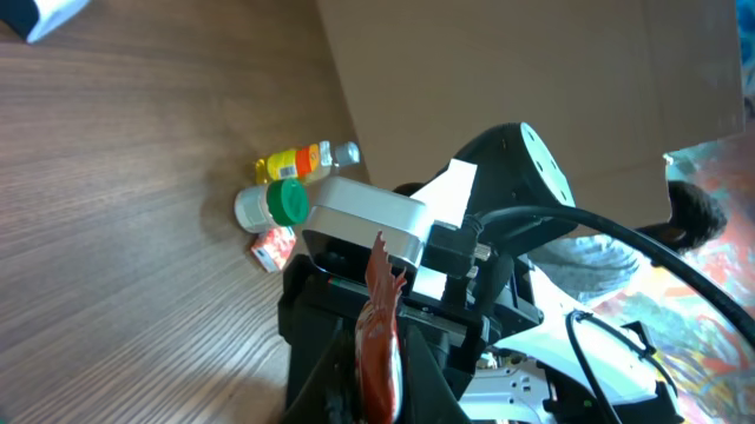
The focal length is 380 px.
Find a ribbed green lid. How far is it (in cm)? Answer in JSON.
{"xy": [287, 200], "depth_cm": 51.1}
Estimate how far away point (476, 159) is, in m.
0.218
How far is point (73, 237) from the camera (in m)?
0.336
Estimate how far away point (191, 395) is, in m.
0.414
